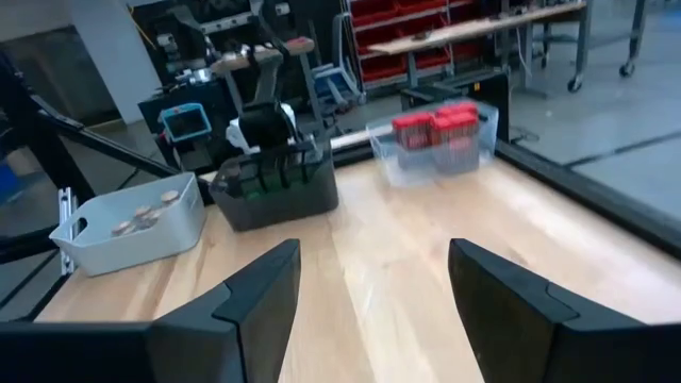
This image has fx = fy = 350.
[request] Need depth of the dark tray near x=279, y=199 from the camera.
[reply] Approximately 0.52 m
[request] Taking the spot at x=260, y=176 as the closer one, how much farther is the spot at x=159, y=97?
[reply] Approximately 2.09 m
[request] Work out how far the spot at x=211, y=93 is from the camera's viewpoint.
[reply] Approximately 2.66 m
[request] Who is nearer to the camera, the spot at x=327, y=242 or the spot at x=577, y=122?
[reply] The spot at x=327, y=242
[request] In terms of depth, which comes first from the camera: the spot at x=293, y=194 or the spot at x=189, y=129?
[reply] The spot at x=293, y=194
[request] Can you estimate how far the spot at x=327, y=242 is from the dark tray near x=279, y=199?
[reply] Approximately 0.10 m
